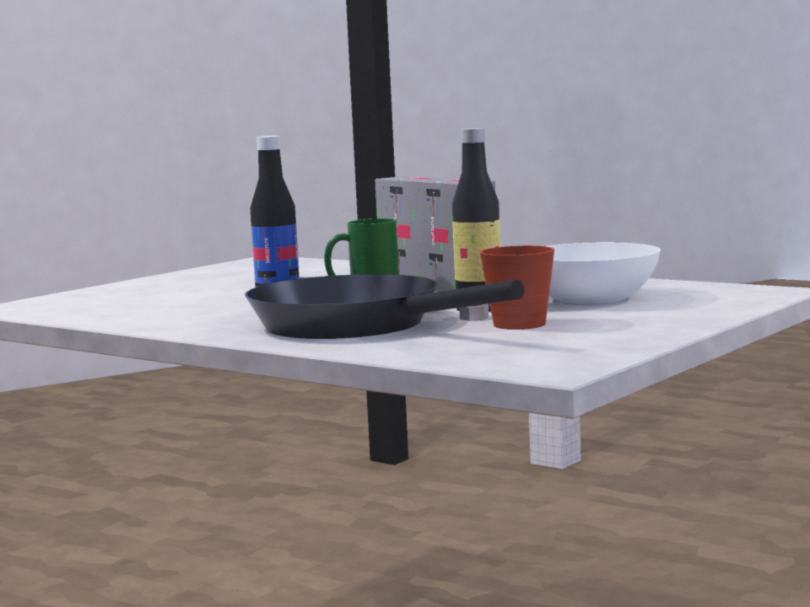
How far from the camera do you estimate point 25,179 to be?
4.582 m

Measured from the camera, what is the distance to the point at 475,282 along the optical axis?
171.2cm

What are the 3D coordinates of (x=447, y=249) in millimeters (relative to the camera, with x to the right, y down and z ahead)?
(59, -74, 1870)

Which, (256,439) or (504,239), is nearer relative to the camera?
(256,439)

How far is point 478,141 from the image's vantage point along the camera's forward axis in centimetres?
169.9

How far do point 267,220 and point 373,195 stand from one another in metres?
1.667

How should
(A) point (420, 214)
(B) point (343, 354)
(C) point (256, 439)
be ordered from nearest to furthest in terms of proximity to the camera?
(B) point (343, 354), (A) point (420, 214), (C) point (256, 439)

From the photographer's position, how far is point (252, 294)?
1.692m

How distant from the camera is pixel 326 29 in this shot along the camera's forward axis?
5044mm

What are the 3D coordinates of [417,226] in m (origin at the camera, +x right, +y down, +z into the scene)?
(0.017, -0.110, 1.923)

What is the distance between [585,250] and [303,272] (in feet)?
1.694

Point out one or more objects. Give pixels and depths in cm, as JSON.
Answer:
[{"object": "mug", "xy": [368, 247], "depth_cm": 182.9}, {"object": "bottle", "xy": [272, 219], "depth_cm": 176.4}]

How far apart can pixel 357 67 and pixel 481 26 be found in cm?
208.1

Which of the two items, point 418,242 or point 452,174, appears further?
point 452,174

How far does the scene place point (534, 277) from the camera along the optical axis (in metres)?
1.574

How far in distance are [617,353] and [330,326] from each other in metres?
0.345

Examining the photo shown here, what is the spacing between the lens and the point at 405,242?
1952mm

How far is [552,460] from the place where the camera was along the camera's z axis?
134.69 inches
